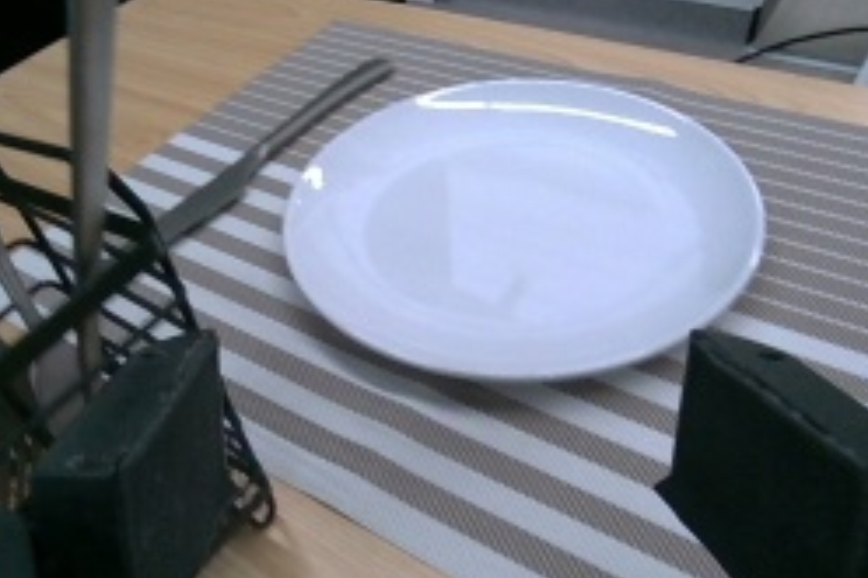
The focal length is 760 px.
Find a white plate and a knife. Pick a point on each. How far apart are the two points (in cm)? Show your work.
White plate: pixel (526, 222), depth ≈ 33.9 cm
Knife: pixel (218, 194), depth ≈ 38.2 cm
Difference in the image plane ≈ 14.8 cm
Depth difference = 38.2 - 33.9 = 4.3 cm
Straight-line distance = √(difference in the image plane² + depth difference²) = √(14.8² + 4.3²) = 15.4 cm
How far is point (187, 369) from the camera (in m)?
0.085
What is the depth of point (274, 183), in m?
0.392
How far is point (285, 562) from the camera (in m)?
0.247
